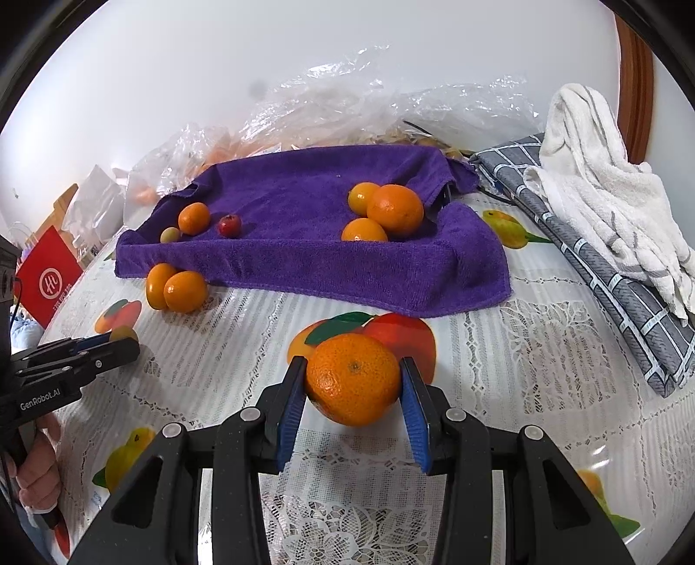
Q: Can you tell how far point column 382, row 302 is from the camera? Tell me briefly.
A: About 16.2 centimetres from the camera.
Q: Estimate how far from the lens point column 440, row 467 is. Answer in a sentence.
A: I'd say 6.2 centimetres.
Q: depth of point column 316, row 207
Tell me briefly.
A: About 25.2 centimetres.
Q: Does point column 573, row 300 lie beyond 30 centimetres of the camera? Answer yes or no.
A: no
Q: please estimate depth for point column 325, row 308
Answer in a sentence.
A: I'd estimate 17.0 centimetres.
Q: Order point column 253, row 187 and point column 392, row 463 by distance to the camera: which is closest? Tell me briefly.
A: Point column 392, row 463, by the look of it.
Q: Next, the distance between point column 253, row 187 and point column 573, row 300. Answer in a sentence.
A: The distance is about 37.1 centimetres.
